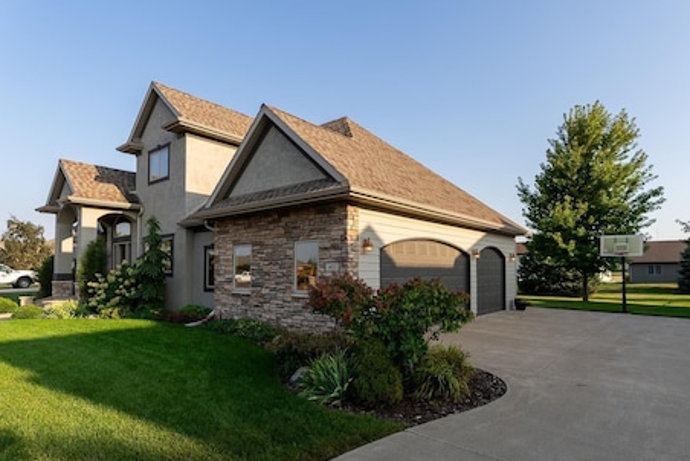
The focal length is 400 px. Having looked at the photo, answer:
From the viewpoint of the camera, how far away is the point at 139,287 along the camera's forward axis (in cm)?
1407

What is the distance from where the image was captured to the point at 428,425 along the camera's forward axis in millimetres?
4661

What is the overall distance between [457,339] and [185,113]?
1198cm

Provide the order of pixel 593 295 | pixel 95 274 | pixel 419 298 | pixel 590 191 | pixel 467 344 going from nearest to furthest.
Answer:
pixel 419 298 < pixel 467 344 < pixel 95 274 < pixel 590 191 < pixel 593 295

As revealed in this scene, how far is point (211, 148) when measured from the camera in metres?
15.3

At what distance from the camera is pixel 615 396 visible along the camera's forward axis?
5504mm

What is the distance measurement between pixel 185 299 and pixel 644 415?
1367 centimetres

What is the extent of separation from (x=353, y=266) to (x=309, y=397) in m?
4.05

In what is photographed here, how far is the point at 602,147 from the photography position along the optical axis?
850 inches

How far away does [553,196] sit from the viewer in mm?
22488

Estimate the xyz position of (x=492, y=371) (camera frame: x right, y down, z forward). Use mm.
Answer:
(2665, 2555, 6940)

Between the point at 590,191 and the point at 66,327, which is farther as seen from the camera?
the point at 590,191

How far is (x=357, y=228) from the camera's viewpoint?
9.57 metres

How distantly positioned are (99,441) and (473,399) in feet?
15.2

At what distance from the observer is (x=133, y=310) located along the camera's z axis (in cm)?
1403

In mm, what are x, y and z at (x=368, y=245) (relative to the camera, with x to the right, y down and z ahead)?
(593, 366, 9647)

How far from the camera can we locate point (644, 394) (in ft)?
18.2

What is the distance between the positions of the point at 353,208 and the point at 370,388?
497cm

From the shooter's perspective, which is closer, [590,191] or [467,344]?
[467,344]

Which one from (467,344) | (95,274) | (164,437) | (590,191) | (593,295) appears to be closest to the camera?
(164,437)

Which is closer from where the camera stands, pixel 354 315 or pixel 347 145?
pixel 354 315

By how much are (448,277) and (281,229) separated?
5574 mm

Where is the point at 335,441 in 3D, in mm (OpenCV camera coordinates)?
(-100, 2250, 4158)
